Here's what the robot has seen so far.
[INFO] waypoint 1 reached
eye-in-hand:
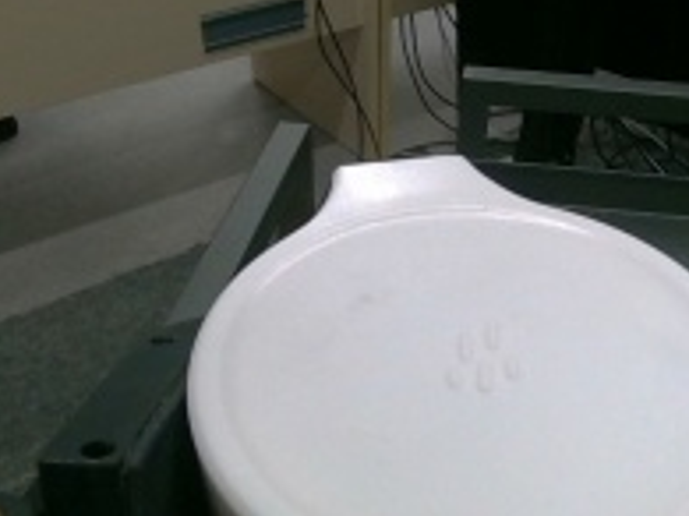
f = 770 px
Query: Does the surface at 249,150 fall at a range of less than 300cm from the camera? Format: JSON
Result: {"result": true}
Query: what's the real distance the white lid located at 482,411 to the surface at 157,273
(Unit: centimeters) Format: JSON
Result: {"result_cm": 155}
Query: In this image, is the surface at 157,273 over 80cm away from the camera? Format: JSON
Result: {"result": true}
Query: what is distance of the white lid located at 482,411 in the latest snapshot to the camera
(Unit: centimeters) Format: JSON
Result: {"result_cm": 7}
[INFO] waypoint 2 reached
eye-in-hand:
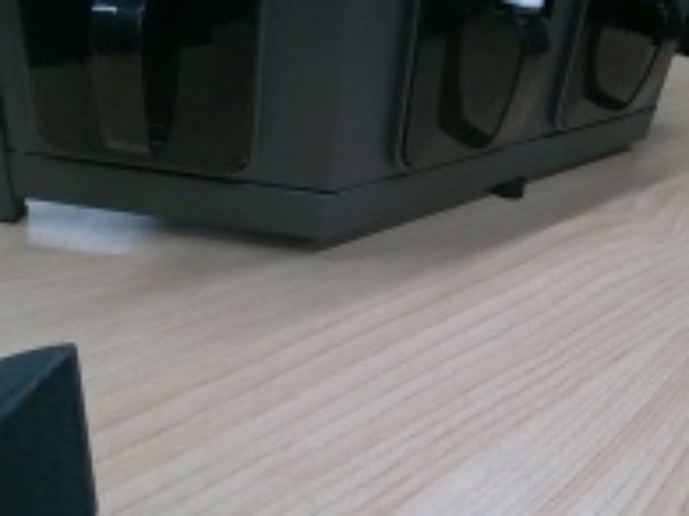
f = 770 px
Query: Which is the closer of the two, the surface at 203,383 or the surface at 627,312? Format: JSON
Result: {"result": "surface at 203,383"}
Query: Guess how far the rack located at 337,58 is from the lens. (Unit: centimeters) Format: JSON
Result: {"result_cm": 31}
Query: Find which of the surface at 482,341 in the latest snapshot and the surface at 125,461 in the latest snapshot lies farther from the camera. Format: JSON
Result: {"result": "surface at 482,341 in the latest snapshot"}
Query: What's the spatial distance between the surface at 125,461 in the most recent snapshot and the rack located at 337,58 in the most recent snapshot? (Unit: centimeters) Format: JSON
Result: {"result_cm": 17}
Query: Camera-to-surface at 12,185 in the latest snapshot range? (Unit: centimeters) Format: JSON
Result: {"result_cm": 34}
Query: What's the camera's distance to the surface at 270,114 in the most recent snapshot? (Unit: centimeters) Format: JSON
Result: {"result_cm": 32}
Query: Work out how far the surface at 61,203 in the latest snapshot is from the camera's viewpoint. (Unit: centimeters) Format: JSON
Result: {"result_cm": 35}
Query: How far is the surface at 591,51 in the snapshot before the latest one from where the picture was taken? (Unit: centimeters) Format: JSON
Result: {"result_cm": 151}
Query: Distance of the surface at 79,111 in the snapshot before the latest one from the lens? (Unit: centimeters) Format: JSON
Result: {"result_cm": 216}
